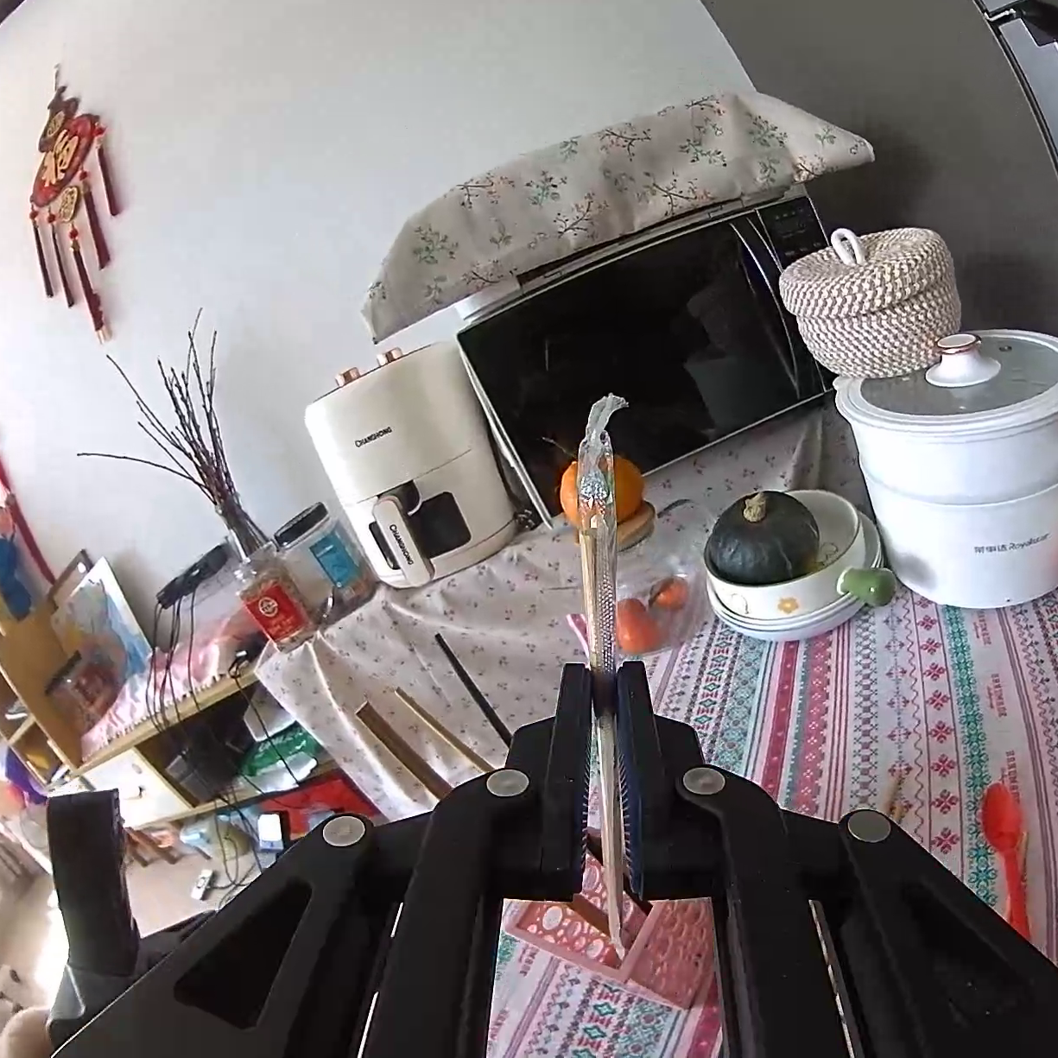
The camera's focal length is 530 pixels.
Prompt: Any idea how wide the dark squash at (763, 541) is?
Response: Around 10.0 centimeters across.

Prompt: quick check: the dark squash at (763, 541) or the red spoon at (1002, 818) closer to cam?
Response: I'd say the red spoon.

